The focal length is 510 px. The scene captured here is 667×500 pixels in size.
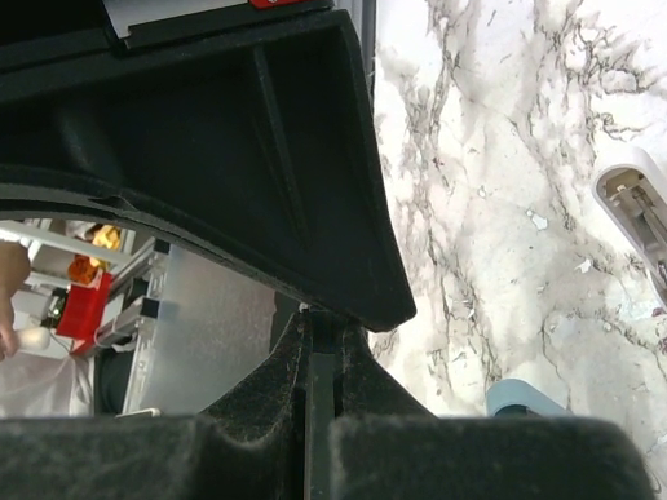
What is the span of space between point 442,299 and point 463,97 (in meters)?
0.16

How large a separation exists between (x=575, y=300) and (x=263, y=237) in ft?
0.67

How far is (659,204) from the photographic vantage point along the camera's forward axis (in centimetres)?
19.2

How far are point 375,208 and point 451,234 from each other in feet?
0.76

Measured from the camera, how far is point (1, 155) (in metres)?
0.10

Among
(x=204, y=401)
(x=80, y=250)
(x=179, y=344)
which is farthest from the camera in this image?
(x=80, y=250)

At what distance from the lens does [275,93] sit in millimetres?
120

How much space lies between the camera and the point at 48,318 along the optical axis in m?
1.04

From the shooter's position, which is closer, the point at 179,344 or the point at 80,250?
the point at 179,344

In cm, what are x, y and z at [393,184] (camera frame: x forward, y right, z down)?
(42.5, 5.1, -5.5)

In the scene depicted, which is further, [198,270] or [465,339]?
[198,270]

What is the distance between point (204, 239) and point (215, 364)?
0.52 m

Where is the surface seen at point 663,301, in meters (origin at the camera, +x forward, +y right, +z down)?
(0.211, 0.143, 0.022)

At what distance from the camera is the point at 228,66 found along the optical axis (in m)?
0.11

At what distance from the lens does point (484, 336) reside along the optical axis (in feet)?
0.99

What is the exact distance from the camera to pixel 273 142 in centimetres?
11.5

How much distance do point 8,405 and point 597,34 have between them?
114.1 centimetres

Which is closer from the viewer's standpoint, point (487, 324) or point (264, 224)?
point (264, 224)

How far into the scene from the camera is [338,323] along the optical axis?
0.13 m

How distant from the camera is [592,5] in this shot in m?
0.31

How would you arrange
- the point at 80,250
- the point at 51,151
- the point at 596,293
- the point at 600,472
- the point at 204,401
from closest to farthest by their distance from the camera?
the point at 600,472 < the point at 51,151 < the point at 596,293 < the point at 204,401 < the point at 80,250

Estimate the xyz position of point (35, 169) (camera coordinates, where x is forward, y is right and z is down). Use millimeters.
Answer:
(93, -54, -14)

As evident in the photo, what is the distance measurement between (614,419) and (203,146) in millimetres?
222
